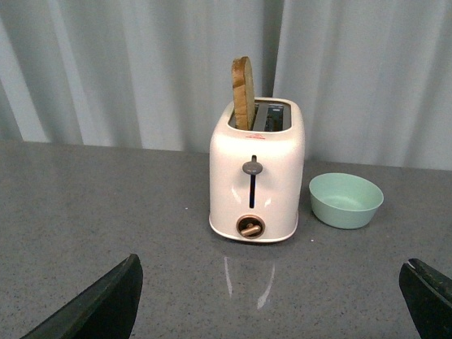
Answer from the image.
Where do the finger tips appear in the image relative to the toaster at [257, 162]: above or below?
below
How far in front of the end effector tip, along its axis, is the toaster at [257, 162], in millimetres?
roughly 279 mm
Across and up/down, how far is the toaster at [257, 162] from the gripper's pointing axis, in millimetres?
13 mm to the right; 86 mm down
